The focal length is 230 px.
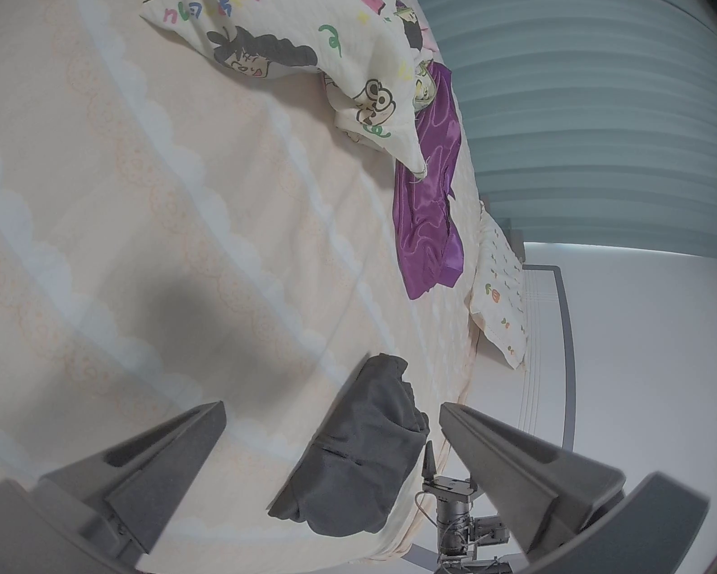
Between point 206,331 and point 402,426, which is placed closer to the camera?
point 206,331

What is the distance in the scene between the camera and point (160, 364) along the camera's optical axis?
83 mm

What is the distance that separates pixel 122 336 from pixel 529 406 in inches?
41.54

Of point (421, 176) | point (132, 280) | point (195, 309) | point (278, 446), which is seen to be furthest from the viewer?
point (421, 176)

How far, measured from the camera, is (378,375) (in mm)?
209

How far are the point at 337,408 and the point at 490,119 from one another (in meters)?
1.57

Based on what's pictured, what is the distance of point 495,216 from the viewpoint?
4.912 ft

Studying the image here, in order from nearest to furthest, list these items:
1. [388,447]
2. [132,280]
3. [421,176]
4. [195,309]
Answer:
[132,280]
[195,309]
[388,447]
[421,176]

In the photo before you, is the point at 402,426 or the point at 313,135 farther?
the point at 402,426

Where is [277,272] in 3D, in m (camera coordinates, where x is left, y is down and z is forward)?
(0.051, -0.010, 0.142)

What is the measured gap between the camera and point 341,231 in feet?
0.63

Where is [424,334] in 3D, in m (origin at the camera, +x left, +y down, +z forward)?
(-0.113, 0.080, 0.392)

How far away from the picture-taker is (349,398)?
19.1 centimetres

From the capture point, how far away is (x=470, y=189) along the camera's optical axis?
0.85 metres

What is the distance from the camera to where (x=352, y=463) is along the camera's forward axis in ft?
0.54

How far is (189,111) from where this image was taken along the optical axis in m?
0.09

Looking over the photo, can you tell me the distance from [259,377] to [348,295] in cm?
10.3

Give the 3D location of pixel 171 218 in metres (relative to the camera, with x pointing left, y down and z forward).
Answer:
(0.087, -0.033, 0.087)

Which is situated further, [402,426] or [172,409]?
[402,426]

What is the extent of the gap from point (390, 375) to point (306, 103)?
246 millimetres

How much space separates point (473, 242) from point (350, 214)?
2.498 ft

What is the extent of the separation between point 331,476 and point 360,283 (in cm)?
16.8

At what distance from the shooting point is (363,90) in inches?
5.38
